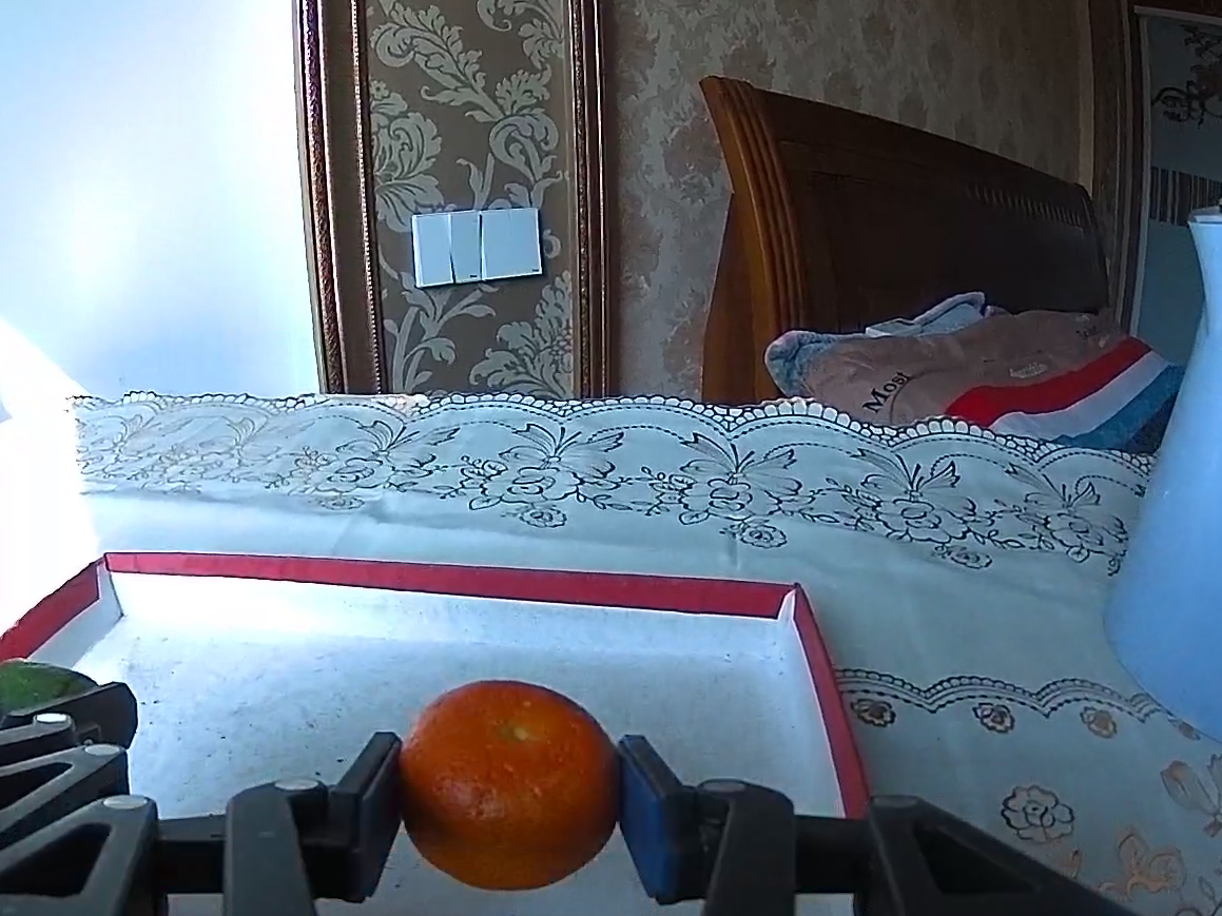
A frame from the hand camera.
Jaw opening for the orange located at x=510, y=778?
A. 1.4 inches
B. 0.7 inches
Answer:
A.
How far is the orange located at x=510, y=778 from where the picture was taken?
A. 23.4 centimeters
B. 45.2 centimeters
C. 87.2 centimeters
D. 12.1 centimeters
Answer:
D.
